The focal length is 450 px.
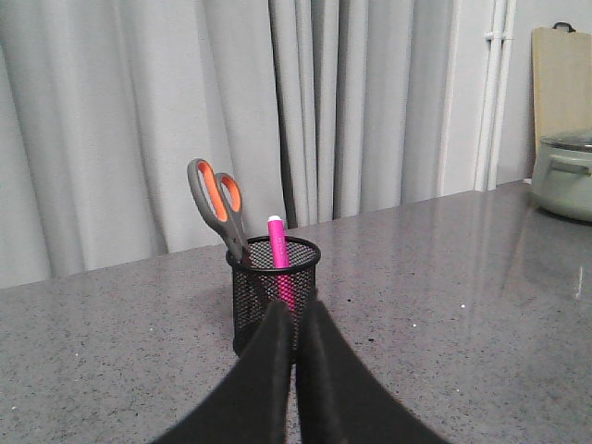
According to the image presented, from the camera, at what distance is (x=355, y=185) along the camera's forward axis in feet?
2.888

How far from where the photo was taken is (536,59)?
110.3 centimetres

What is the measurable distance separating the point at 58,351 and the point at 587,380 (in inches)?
18.83

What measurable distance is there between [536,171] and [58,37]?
2.758ft

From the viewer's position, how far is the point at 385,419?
0.067 m

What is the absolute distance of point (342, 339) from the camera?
3.67 inches

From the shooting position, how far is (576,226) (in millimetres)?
809

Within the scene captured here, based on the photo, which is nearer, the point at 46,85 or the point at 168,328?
the point at 168,328

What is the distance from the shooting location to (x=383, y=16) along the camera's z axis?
84.4 cm

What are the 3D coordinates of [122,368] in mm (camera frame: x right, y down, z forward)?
(-156, 148, 411)

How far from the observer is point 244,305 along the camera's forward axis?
422mm

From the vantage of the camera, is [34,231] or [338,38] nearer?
[34,231]

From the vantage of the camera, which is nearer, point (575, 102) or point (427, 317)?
point (427, 317)

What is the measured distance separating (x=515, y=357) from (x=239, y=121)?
50.8 centimetres

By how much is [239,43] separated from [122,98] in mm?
205

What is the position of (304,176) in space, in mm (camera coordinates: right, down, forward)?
(15, -49, 806)

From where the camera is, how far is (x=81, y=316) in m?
0.499

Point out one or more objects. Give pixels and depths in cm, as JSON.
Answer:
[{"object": "beige board", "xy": [562, 79], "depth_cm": 116.3}, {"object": "pale green lidded pot", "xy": [564, 176], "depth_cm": 82.0}]
